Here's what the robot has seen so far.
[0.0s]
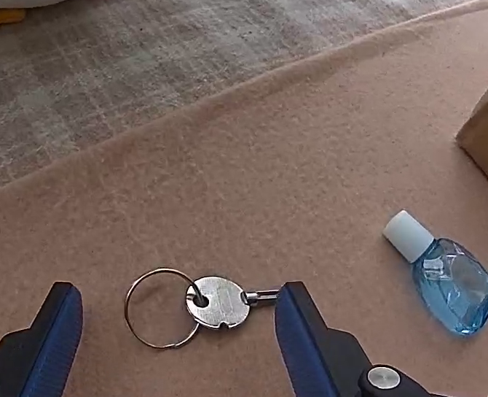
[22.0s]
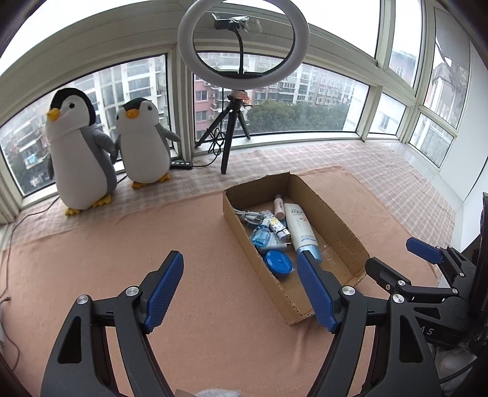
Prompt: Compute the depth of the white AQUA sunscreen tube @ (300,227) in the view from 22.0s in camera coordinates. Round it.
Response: That's 32 cm.

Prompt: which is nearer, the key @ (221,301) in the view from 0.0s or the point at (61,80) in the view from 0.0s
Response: Looks like the key @ (221,301) in the view from 0.0s.

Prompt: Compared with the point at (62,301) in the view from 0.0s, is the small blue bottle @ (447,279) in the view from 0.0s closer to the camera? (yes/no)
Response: no

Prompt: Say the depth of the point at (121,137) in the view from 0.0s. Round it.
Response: Maybe 16 cm.

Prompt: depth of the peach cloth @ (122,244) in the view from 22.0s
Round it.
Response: It's 30 cm away.

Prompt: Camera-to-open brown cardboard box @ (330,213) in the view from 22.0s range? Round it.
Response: About 32 cm from the camera.

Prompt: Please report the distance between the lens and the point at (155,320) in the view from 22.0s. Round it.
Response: Depth: 6 cm.

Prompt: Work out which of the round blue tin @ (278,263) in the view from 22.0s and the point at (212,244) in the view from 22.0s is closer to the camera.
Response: The round blue tin @ (278,263) in the view from 22.0s is closer.

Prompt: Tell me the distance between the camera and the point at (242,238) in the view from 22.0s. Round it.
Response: The camera is 30 cm from the point at (242,238) in the view from 22.0s.

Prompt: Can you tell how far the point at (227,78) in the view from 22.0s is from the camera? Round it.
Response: The camera is 34 cm from the point at (227,78) in the view from 22.0s.

